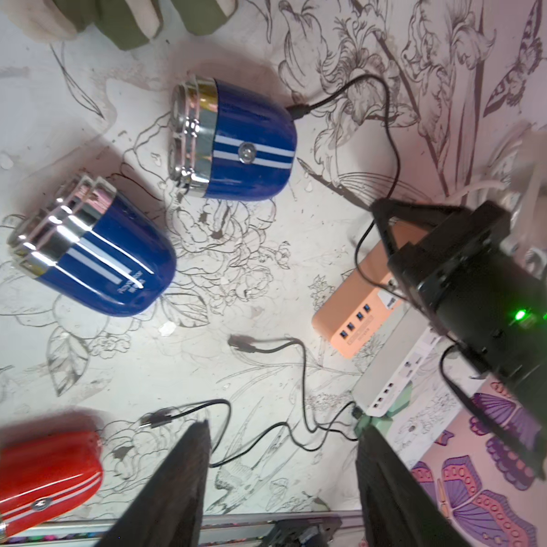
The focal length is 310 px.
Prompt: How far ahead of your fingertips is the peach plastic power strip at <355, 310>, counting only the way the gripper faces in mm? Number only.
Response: 170

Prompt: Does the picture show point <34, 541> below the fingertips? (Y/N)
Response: Y.

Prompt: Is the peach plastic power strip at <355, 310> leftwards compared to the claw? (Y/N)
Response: N.

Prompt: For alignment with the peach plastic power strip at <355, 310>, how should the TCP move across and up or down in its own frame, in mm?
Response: right by 64; down by 70

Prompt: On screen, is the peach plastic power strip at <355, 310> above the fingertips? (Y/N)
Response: Y.

